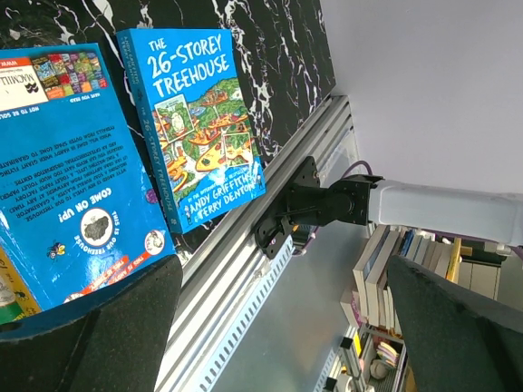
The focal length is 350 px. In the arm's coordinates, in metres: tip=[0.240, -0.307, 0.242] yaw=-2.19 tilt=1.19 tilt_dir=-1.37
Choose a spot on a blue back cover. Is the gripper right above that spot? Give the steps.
Blue back cover: at (82, 219)
Where the gripper would land: (56, 221)
Error right in the picture ~ 0.021 m
Error up in the picture ~ -0.001 m
Picture right, in the arm's axes = (cos(yaw), sin(yaw)) = (cos(-2.19), sin(-2.19)) = (-0.580, -0.814)
Picture up, in the arm's axes = (-sin(yaw), cos(yaw)) = (0.814, -0.580)
Move = error right * picture right + error up * picture up = 0.021 * (-0.580, -0.814) + (-0.001) * (0.814, -0.580) = (-0.013, -0.017) m
Goal = tip + move = (0.240, -0.307) + (-0.013, -0.017) = (0.227, -0.324) m
Distance to move = sqrt((-0.013)**2 + (-0.017)**2) = 0.021 m
Lined up (within 0.02 m)? 0.021 >= 0.02, so no
